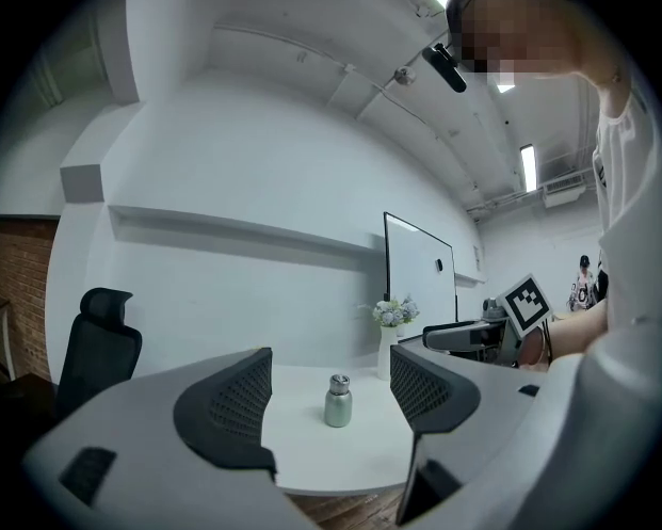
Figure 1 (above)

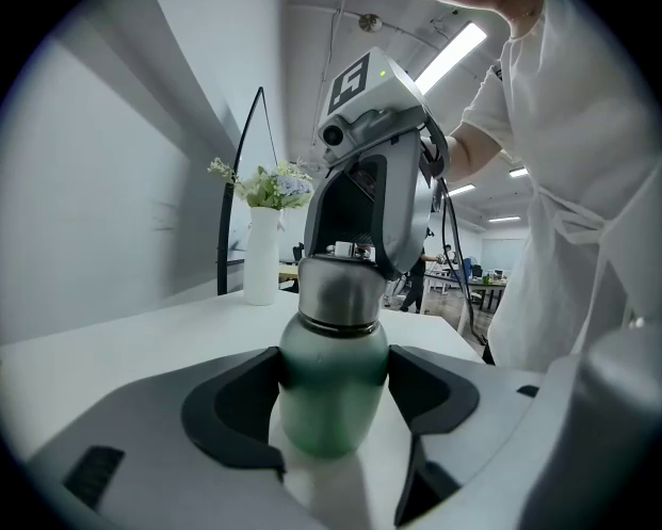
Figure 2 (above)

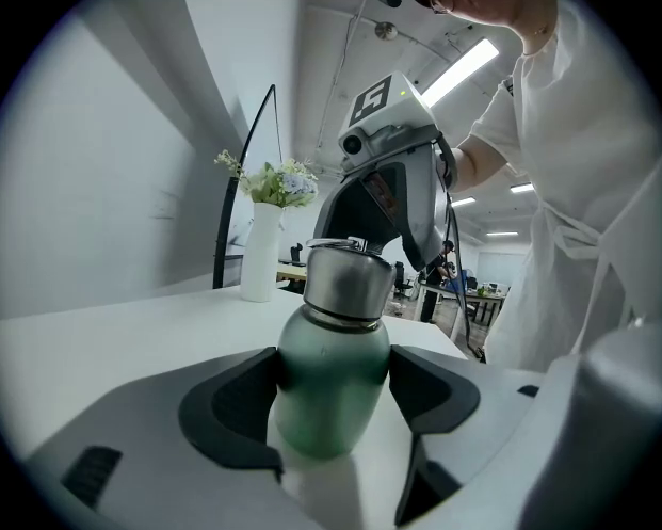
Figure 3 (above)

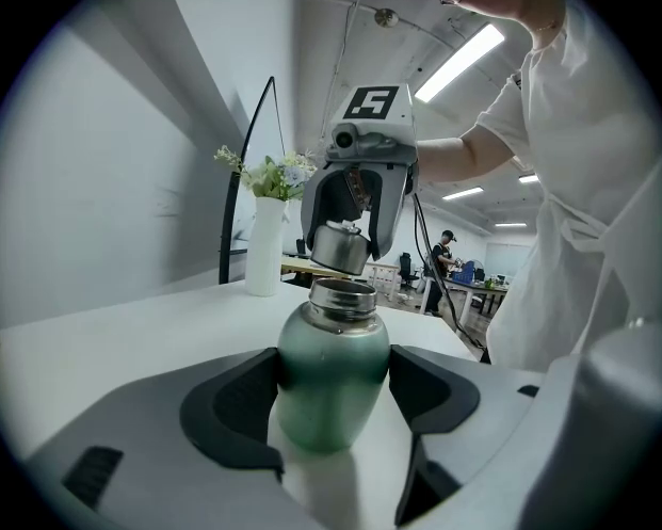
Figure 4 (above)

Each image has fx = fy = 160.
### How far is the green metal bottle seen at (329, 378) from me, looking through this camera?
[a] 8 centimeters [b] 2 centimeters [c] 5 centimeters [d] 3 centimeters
[a]

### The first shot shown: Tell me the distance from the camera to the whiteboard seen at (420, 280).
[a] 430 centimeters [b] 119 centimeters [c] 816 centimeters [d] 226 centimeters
[b]

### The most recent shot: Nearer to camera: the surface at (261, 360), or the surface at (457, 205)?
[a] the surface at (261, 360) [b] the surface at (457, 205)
[a]

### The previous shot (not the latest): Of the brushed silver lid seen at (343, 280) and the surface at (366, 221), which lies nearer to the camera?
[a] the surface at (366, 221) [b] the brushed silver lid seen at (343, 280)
[b]

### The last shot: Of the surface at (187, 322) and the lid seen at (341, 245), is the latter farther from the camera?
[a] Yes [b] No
[b]

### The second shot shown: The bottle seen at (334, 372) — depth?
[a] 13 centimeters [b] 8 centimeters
[b]

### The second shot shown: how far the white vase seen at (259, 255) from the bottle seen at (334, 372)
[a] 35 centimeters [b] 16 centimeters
[a]

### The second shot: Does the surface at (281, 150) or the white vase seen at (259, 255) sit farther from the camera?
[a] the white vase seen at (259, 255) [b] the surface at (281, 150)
[b]

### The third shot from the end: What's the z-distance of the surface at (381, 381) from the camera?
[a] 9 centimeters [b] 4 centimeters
[a]

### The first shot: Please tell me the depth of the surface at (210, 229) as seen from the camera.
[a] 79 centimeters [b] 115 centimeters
[a]

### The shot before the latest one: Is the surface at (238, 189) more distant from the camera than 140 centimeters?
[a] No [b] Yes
[a]

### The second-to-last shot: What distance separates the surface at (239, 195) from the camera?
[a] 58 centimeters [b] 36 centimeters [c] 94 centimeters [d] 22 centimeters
[a]

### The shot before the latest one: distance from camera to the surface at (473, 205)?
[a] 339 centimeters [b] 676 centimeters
[a]

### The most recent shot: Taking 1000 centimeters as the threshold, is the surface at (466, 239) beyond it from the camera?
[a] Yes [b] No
[b]

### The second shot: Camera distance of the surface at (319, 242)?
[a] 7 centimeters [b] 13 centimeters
[b]

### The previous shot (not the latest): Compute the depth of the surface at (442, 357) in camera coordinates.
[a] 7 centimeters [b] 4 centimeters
[a]

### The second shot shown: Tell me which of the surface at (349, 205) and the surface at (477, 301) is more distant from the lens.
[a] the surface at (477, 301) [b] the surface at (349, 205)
[a]

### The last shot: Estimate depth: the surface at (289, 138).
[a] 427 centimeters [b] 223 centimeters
[b]

